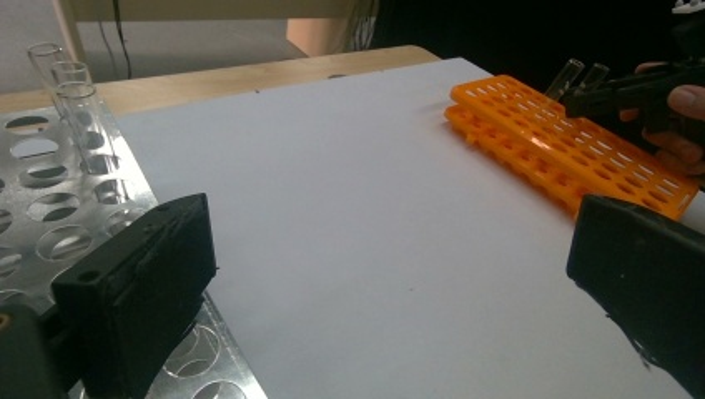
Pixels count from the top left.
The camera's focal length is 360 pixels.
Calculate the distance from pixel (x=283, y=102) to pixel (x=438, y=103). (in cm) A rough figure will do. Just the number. 21
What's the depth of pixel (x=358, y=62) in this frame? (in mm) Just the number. 580
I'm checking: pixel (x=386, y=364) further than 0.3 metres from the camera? no
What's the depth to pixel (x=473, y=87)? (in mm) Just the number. 426
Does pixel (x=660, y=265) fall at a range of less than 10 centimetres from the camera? yes
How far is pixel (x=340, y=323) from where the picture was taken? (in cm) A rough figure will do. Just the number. 23
